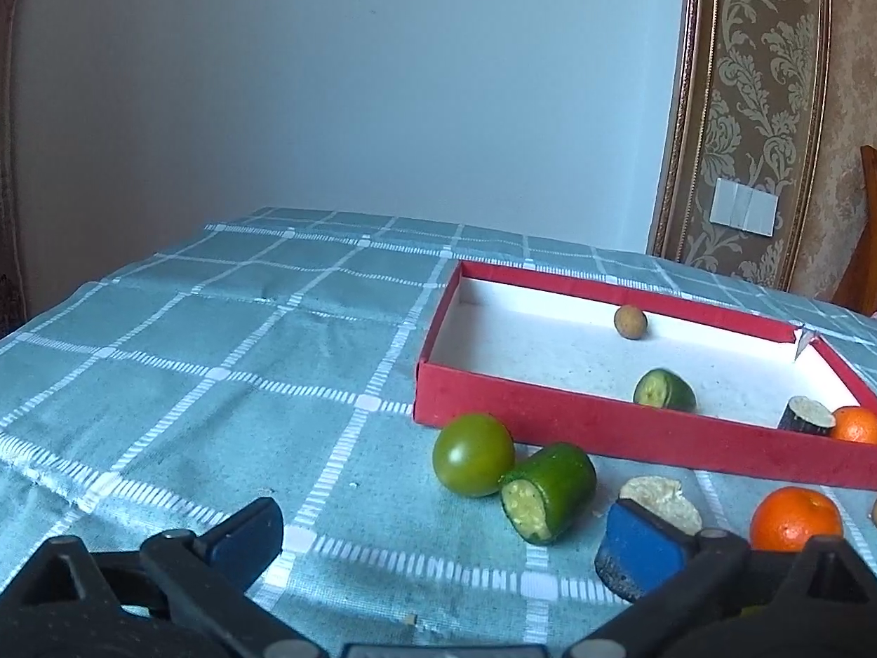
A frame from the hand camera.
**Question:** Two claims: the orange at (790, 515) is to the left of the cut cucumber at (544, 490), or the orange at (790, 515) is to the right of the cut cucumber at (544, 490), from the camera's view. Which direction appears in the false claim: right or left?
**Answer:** left

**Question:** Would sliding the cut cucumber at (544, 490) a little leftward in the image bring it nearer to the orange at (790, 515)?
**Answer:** no

